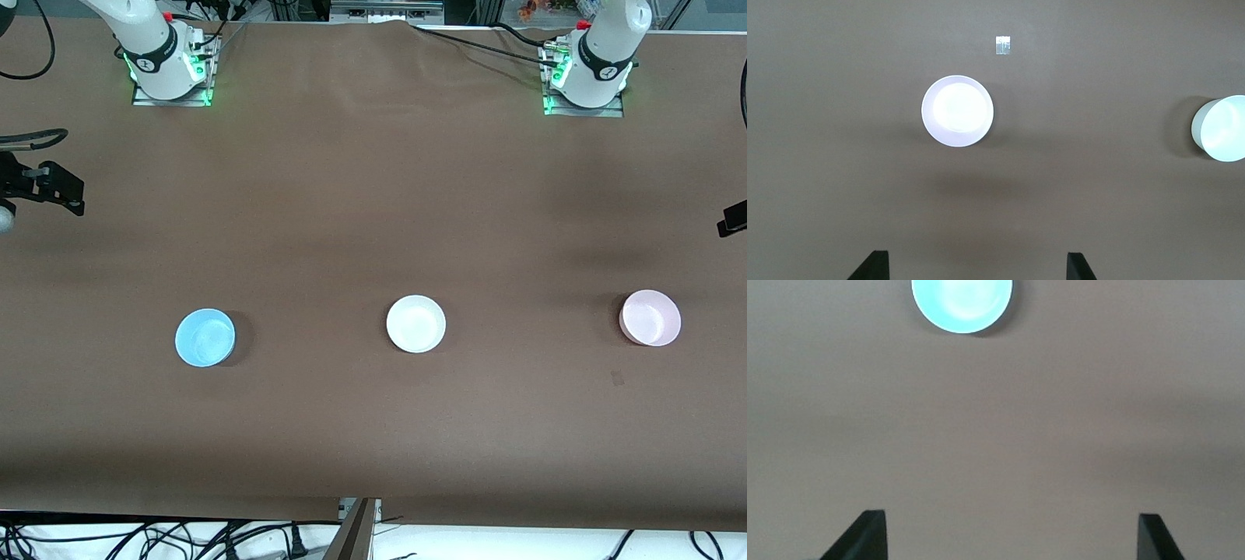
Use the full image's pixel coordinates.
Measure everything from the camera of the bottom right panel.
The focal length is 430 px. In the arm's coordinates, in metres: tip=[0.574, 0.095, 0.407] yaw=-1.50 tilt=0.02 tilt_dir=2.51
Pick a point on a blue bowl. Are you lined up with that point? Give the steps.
Blue bowl: pixel (962, 282)
Where the gripper would land: (1037, 371)
Error right in the image: about -0.094 m
Error up in the image: about 0.115 m
Image right, in the arm's axes = (cos(yaw), sin(yaw)) = (cos(-1.50), sin(-1.50)) = (0.071, -0.997)
Image up, in the arm's axes = (-sin(yaw), cos(yaw)) = (0.997, 0.071)
Move = error right * image right + error up * image up = -0.094 * (0.071, -0.997) + 0.115 * (0.997, 0.071) = (0.108, 0.102) m
Target = tip + move = (0.574, 0.095) + (0.108, 0.102) = (0.682, 0.197) m
Distance to move = sqrt(0.108^2 + 0.102^2) = 0.149 m
Lined up (within 0.02 m)? 0.149 >= 0.02, so no
